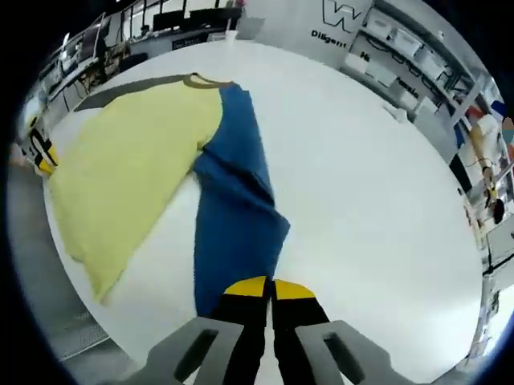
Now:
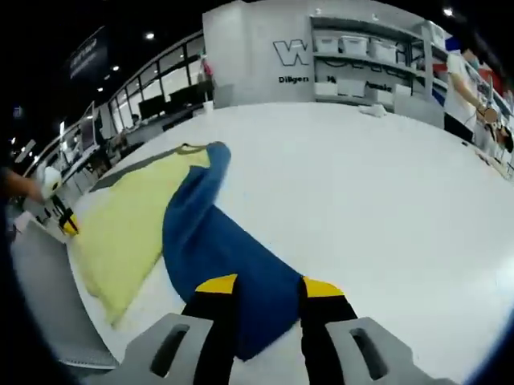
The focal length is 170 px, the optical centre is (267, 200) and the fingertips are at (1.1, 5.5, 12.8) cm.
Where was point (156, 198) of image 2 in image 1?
[155, 137]
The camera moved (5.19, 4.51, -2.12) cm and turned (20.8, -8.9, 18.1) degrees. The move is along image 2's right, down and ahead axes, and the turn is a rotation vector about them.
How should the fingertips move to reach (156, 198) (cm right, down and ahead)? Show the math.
Match in image 1: (155, 137)
Lens distortion: too large to triangulate
Depth ≈ 25.7 cm
Right of the camera ≈ -19.8 cm
Down from the camera ≈ -0.4 cm
Offset = (right, down, depth) − fingertips = (-19.8, -0.4, 25.7) − (1.1, 5.5, 12.8) = (-20.9, -5.9, 12.9) cm
Would closing now pinch that exact spot? no
